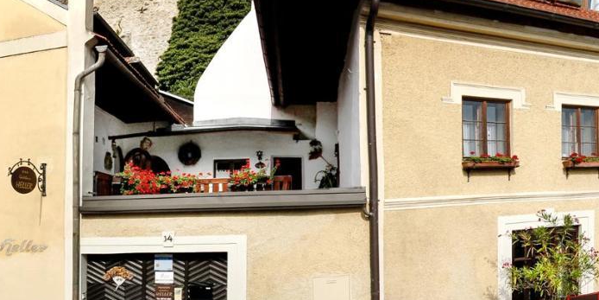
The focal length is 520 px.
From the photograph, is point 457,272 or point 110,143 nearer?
point 457,272

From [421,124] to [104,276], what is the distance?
5822 mm

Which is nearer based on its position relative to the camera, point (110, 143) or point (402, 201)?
point (402, 201)

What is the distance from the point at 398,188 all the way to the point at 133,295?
4706mm

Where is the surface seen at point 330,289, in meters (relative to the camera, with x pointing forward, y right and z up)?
(7.99, 0.47, -2.14)

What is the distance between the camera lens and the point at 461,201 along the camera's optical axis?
861 centimetres

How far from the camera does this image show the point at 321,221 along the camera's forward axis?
26.4 ft

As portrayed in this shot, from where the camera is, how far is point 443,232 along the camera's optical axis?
27.8ft

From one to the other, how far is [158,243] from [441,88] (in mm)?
5277

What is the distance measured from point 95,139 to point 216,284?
4.51 meters

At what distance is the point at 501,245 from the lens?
29.3 feet

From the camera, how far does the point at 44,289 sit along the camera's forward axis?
337 inches

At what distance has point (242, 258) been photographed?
810 centimetres

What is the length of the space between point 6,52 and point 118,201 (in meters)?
3.40

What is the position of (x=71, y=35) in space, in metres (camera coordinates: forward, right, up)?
(8.63, -3.85, 1.92)

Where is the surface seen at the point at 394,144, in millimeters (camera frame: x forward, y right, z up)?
(8208, 1500, 82)

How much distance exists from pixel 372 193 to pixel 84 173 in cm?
485

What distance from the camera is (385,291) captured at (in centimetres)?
807

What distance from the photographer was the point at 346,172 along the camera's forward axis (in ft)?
33.0

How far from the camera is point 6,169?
8.85 meters
